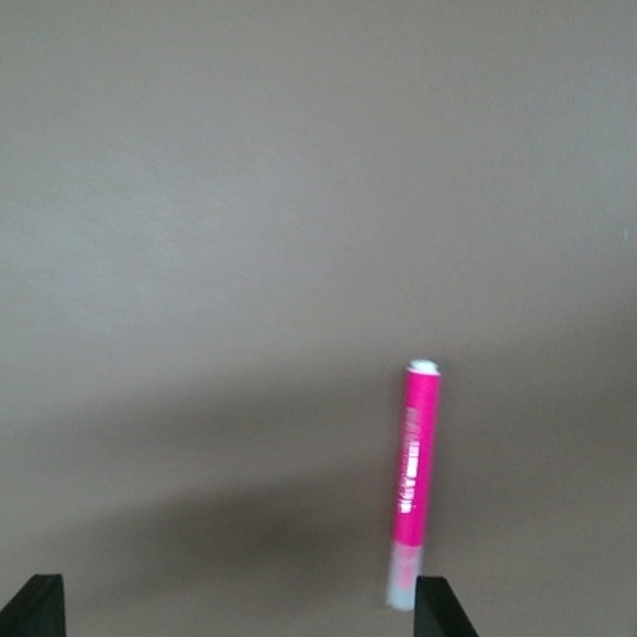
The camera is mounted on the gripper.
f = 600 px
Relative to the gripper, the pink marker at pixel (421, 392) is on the right.
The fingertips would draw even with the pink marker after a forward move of 14.1 cm.
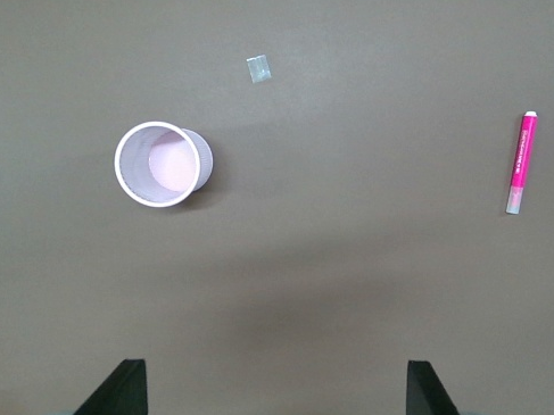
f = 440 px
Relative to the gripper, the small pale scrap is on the left.
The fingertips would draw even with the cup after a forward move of 39.1 cm.
